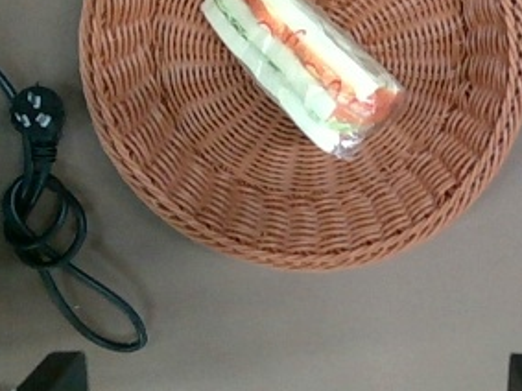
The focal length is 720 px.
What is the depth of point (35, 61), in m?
0.518
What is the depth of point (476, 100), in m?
0.505
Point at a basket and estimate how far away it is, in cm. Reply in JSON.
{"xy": [170, 154], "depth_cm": 51.5}
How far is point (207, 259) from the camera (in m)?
0.570
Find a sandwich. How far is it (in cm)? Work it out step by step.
Location: (303, 58)
Opposite edges: (262, 87), (323, 18)
Size in pixels = √((323 - 262)² + (87 - 18)²) = 92 px
Real size ≈ 5.5 cm
Depth = focal length · real size / size in pixels = 720 · 5.5 / 92 = 43.0 cm
